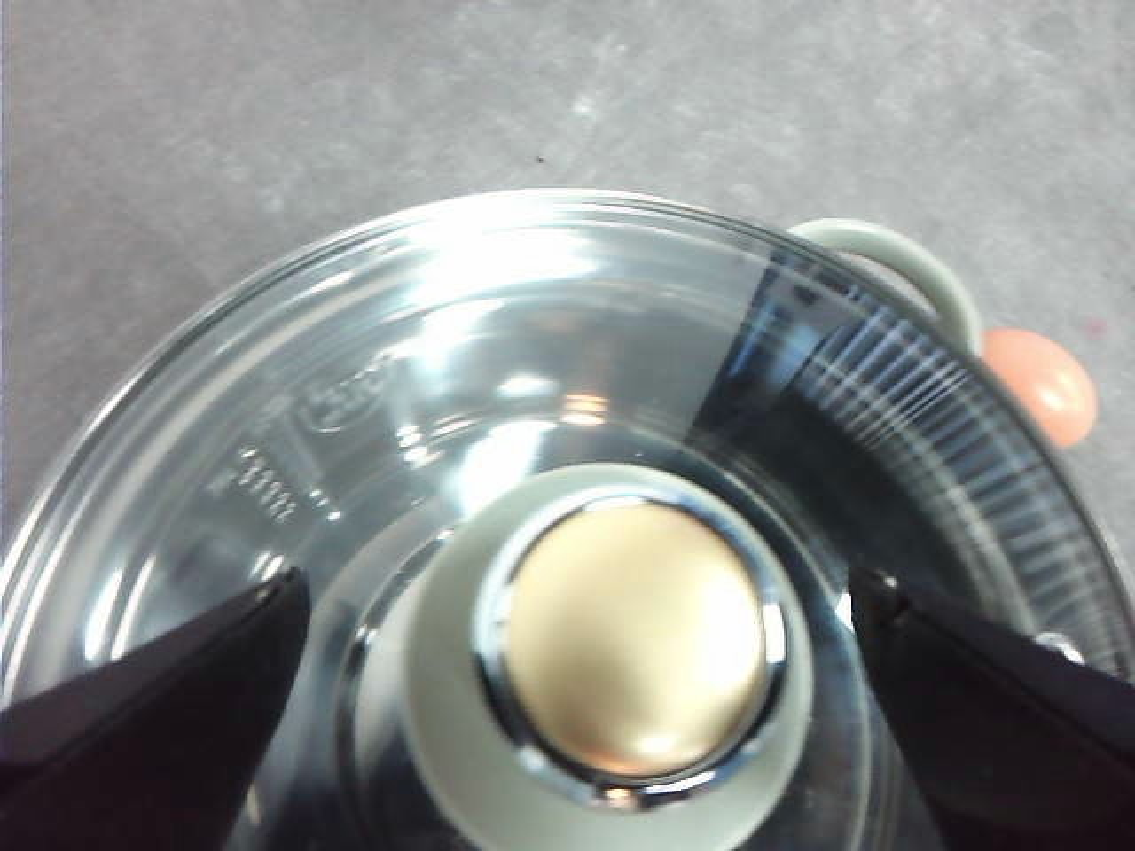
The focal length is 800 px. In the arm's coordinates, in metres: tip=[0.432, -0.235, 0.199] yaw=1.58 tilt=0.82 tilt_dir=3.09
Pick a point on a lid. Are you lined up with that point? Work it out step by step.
Lid: pixel (454, 350)
Where the gripper would land if it went straight down: (580, 589)
Gap right in the image ≈ -0.031 m
Gap up in the image ≈ 0.083 m
Image right, in the arm's axes = (cos(yaw), sin(yaw)) = (cos(1.58), sin(1.58)) = (-0.009, 1.000)
Image up, in the arm's axes = (-sin(yaw), cos(yaw)) = (-1.000, -0.009)
Move = gap right × image right + gap up × image up = -0.031 × (-0.009, 1.000) + 0.083 × (-1.000, -0.009) = (-0.083, -0.032) m
Goal = tip + move = (0.432, -0.235) + (-0.083, -0.032) = (0.349, -0.267) m
Length of the move = √((-0.083)² + (-0.032)²) = 0.089 m
Lined up (within 0.02 m)? 0.089 ≥ 0.02, so no
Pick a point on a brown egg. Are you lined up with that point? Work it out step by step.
Brown egg: pixel (1041, 373)
Where the gripper would land if it went straight down: (580, 589)
Gap right in the image ≈ 0.196 m
Gap up in the image ≈ 0.129 m
Image right, in the arm's axes = (cos(yaw), sin(yaw)) = (cos(1.58), sin(1.58)) = (-0.009, 1.000)
Image up, in the arm's axes = (-sin(yaw), cos(yaw)) = (-1.000, -0.009)
Move = gap right × image right + gap up × image up = 0.196 × (-0.009, 1.000) + 0.129 × (-1.000, -0.009) = (-0.131, 0.195) m
Goal = tip + move = (0.432, -0.235) + (-0.131, 0.195) = (0.301, -0.040) m
Length of the move = √((-0.131)² + 0.195²) = 0.235 m
Lined up (within 0.02 m)? 0.235 ≥ 0.02, so no
